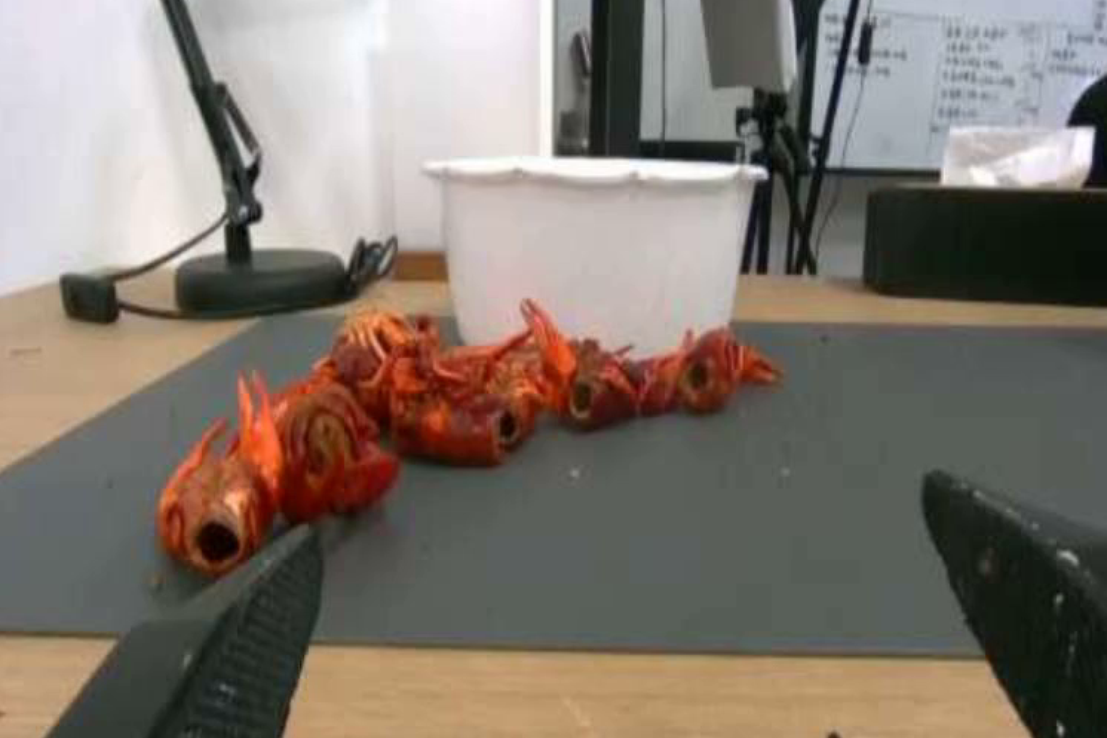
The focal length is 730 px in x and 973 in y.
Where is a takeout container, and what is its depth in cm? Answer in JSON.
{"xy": [625, 247], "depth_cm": 39.7}
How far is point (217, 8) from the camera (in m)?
0.726
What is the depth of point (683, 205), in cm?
39.9
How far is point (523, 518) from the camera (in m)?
0.275
